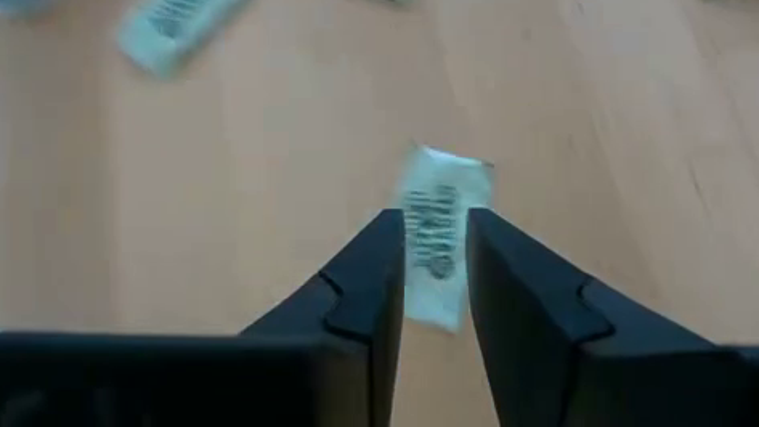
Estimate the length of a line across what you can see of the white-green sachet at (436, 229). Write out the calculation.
Real size ~ 6.1 cm
Edges: (415, 320), (454, 154)
Apparent size = sqrt((454 - 415)**2 + (320 - 154)**2) = 171 px
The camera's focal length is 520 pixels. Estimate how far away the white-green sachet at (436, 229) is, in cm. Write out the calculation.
Depth = focal length * real size / apparent size = 520 * 6.1 / 171 = 18.5 cm
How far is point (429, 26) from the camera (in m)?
0.214
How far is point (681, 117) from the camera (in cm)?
19.1
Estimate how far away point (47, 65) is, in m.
0.227
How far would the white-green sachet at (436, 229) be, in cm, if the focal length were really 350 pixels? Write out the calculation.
Depth = focal length * real size / apparent size = 350 * 6.1 / 171 = 12.5 cm
